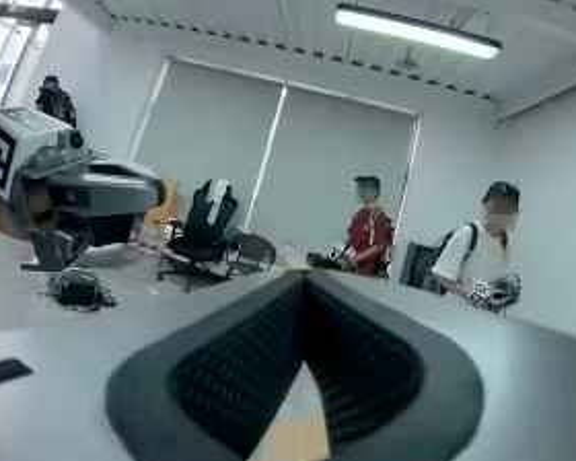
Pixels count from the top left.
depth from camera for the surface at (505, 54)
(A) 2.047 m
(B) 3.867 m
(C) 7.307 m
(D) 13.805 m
(A)
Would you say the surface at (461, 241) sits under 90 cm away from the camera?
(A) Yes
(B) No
(B)
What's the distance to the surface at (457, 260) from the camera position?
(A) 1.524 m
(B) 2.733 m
(A)
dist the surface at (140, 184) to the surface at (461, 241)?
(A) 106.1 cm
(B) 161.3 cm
(B)
